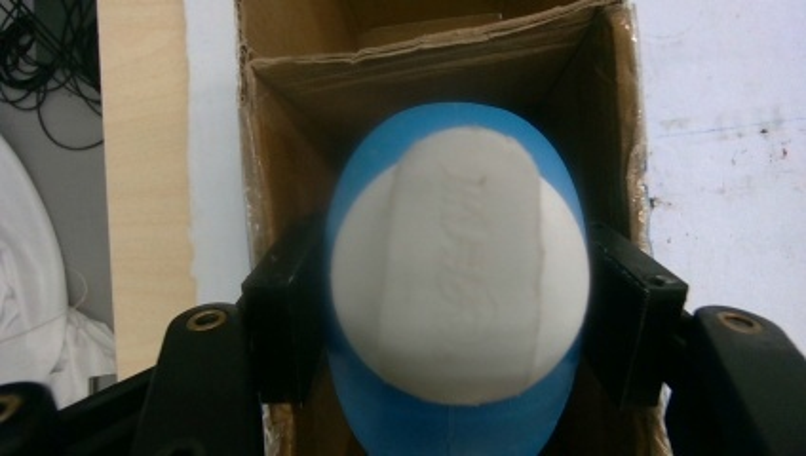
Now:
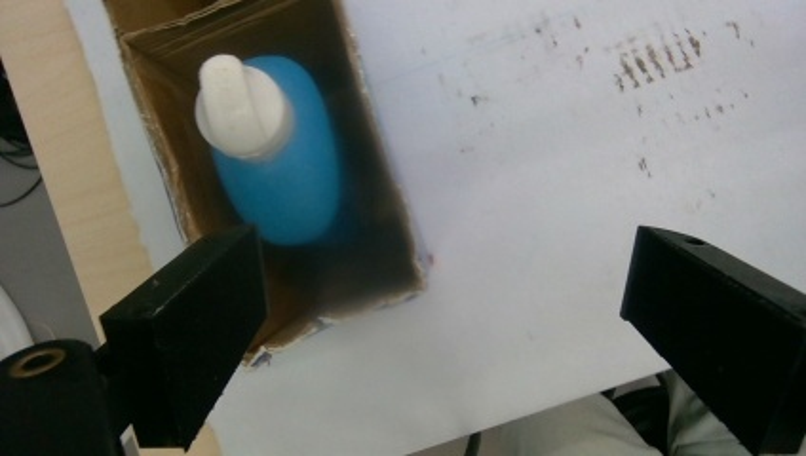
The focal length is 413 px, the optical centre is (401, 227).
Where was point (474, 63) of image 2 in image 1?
[663, 155]
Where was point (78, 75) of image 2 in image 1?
[173, 56]
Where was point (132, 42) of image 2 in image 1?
[261, 72]
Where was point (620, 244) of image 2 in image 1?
out of view
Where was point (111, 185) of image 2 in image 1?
[175, 191]
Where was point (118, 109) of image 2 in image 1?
[206, 106]
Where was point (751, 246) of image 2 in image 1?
out of view
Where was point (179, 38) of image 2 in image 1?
[332, 75]
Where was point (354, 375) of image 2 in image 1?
out of view
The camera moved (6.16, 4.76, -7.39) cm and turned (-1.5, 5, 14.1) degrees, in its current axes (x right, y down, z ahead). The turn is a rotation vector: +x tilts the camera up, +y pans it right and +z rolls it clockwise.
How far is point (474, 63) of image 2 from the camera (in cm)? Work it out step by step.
Same point in image 1: (663, 155)
Lens distortion: small
With the camera's turn undone = (663, 155) rotated by (1.5, -5, -14.1) degrees = (592, 93)
Parallax in x = 592 - 474 = 118 px
Pixels from centre = 592 - 401 = 191 px
Depth = (focal length * move right - pixels from centre * move ahead) / parallax = (413 * 6.16 - 191 * (-7.39)) / 118 = (2544.08 - (-1411.49)) / 118 = 3955.57 / 118 = 33.5 cm
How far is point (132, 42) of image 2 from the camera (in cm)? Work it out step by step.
Same point in image 1: (261, 72)
Lens distortion: small
With the camera's turn undone = (261, 72) rotated by (1.5, -5, -14.1) degrees = (181, 99)
Parallax in y = 99 - 42 = 57 px
Pixels from centre = 99 - 227 = -128 px
Depth = (focal length * move down - pixels from centre * move ahead) / parallax = (413 * 4.76 - (-128) * (-7.39)) / 57 = (1965.88 - 945.92) / 57 = 1019.96 / 57 = 17.9 cm
